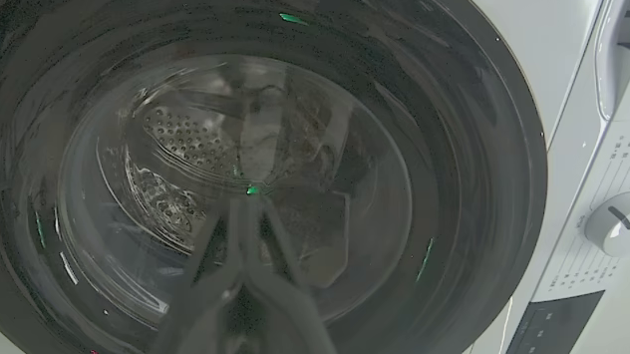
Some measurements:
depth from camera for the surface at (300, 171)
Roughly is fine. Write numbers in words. Forty-five centimetres.
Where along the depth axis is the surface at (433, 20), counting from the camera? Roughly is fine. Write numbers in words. Thirty-two centimetres.
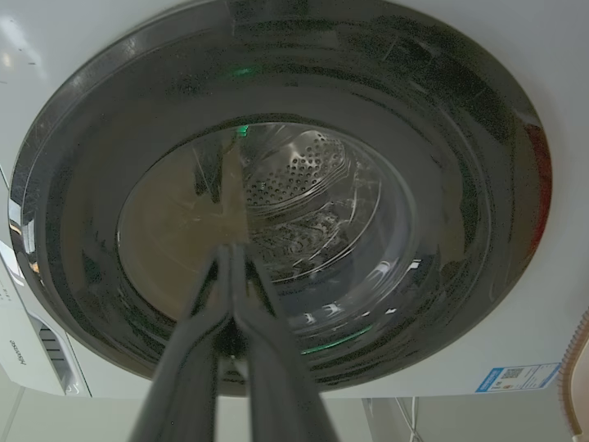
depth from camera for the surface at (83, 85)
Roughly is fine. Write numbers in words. Twenty-six centimetres.
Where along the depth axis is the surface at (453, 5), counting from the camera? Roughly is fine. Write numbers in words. Thirty-two centimetres.
